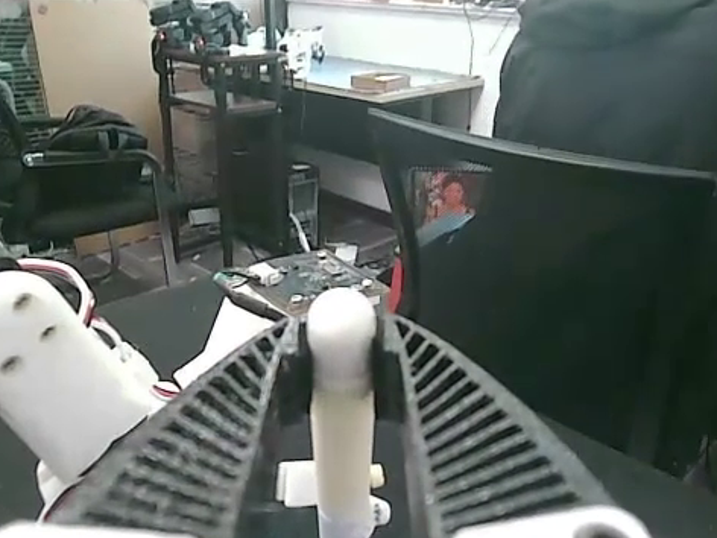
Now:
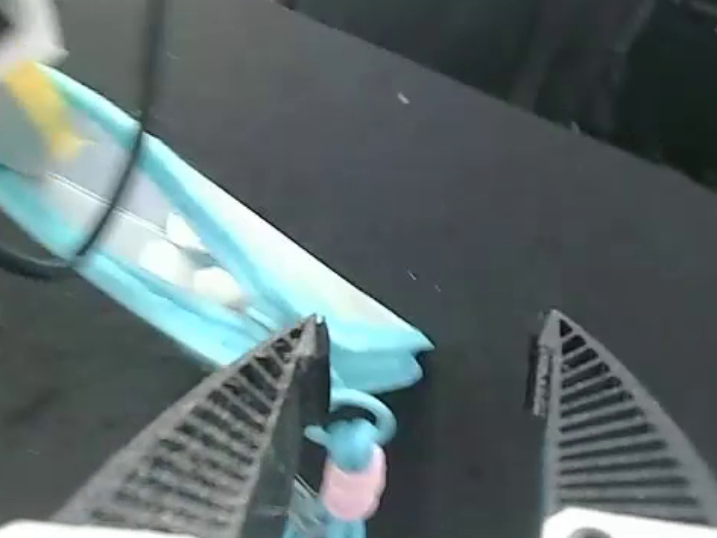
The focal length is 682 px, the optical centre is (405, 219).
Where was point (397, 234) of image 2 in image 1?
out of view
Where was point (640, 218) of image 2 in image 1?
out of view
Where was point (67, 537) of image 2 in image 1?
on the gripper
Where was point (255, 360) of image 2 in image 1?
on the gripper
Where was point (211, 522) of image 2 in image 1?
on the gripper
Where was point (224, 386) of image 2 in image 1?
on the gripper
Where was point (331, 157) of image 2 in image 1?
hidden
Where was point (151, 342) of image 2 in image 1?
out of view
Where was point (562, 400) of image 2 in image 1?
on the gripper
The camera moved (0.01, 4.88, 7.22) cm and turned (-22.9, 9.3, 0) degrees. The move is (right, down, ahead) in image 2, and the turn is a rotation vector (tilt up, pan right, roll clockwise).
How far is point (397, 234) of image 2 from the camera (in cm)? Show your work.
Same point in image 1: out of view, so can't triangulate
Estimated depth ≈ 39.5 cm
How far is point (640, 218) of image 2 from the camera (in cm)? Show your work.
Same point in image 1: out of view, so can't triangulate
Estimated depth ≈ 43.5 cm
